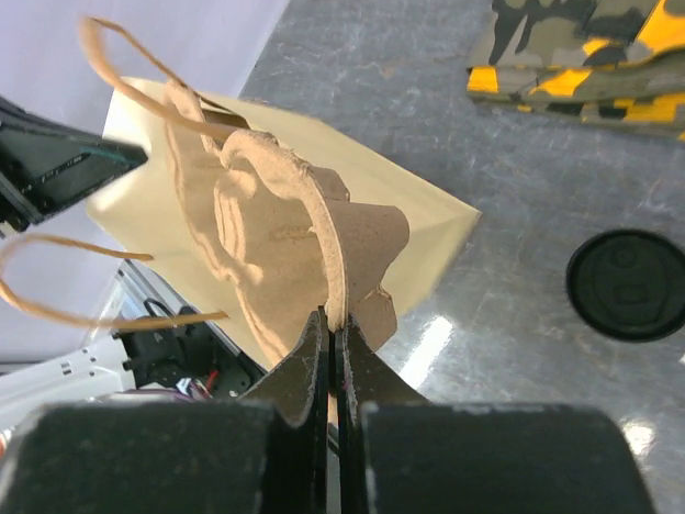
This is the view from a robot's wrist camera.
> Give the depth of the spot at pixel (157, 281) relative to the camera. Give it in m. Number only.
0.782
> How far is the spot at pixel (169, 389) from me, looking through this camera (m)? Number only.
0.659
> Is the spot at pixel (530, 308) nearer the camera than the spot at pixel (83, 147), or is it the reverse?
spot at pixel (83, 147)
